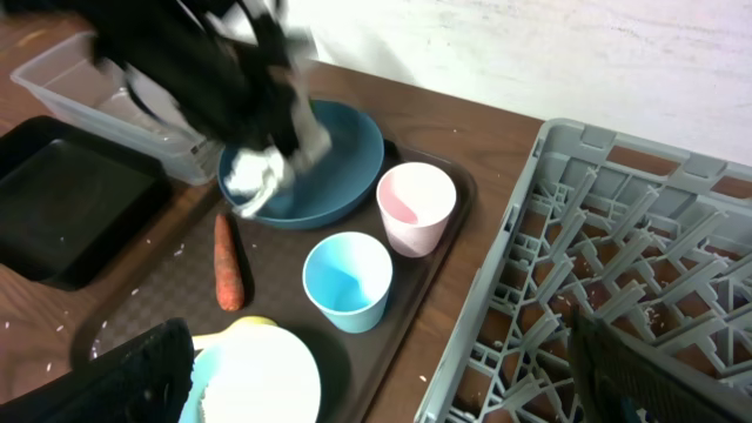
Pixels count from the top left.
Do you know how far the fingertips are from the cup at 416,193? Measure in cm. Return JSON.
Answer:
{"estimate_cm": 31}
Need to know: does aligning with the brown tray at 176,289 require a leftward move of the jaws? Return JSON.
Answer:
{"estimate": true}
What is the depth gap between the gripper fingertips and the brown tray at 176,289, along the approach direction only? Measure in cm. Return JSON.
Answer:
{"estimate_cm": 27}
